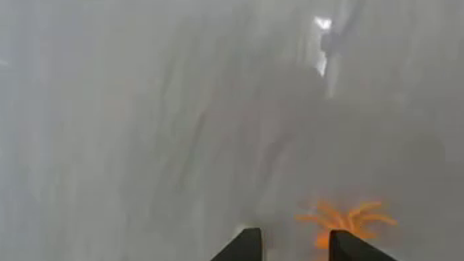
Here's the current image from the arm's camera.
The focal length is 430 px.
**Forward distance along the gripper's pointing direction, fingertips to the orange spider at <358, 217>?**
3.3 centimeters.

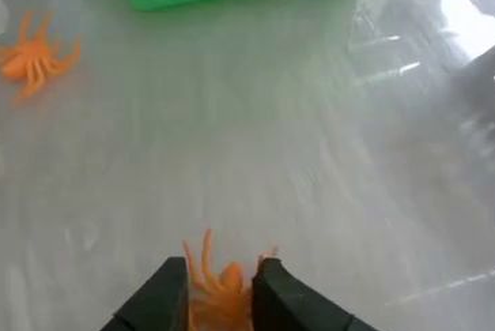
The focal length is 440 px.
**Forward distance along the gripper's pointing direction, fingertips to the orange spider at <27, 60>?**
5.0 centimeters.

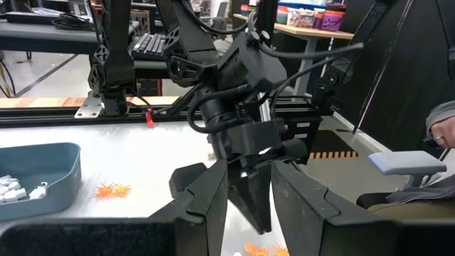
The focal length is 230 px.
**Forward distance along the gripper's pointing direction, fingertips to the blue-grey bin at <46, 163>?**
23.2 centimeters.

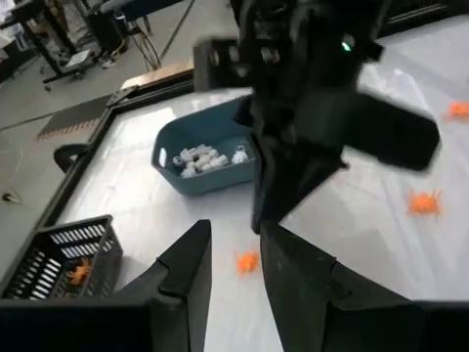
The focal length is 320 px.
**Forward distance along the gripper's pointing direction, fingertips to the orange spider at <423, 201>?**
15.7 centimeters.

